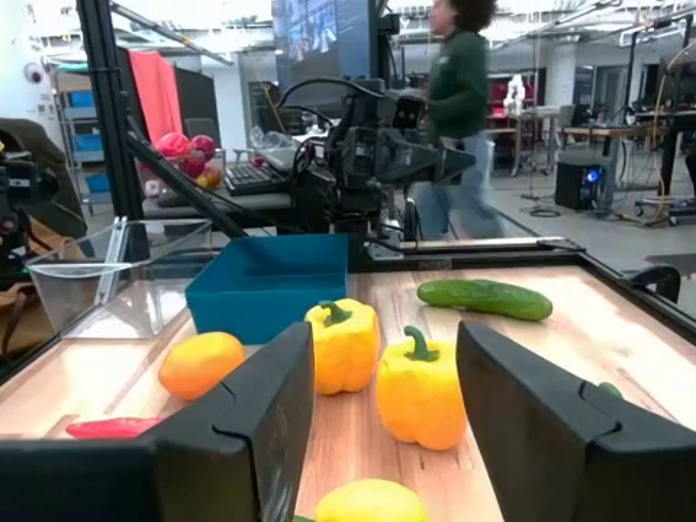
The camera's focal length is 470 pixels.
the red pepper at (x=105, y=428) approach depth from the fingertips (millimetres) ... 207
required lateral move for the red pepper at (x=105, y=428) ... left
Up/down to aim the jaws at the red pepper at (x=105, y=428) (camera frame) ... down
